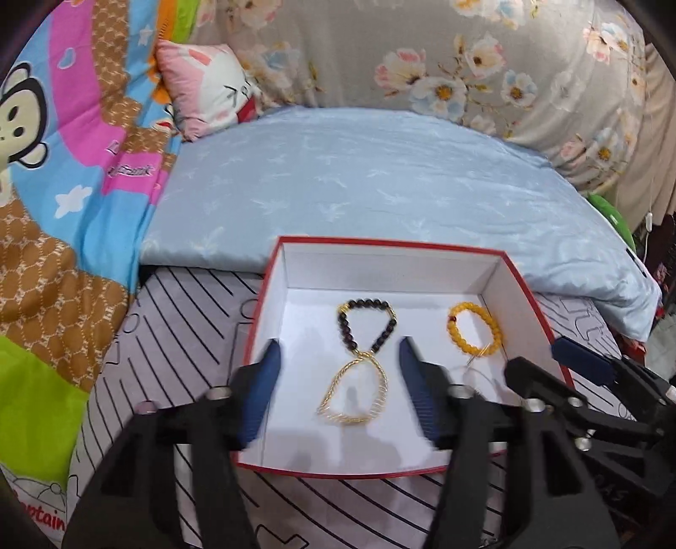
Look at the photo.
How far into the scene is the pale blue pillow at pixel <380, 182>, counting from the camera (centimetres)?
Roughly 39.5 centimetres from the viewpoint.
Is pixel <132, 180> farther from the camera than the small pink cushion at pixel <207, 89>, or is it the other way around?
My answer is the small pink cushion at pixel <207, 89>.
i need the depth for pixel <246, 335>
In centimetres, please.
I'd say 22.0 centimetres.
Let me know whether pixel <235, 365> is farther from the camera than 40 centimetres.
nope
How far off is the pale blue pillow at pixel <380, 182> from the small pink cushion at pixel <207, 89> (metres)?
Best guess: 0.580 metres.
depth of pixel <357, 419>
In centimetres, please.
Approximately 17.4 centimetres.
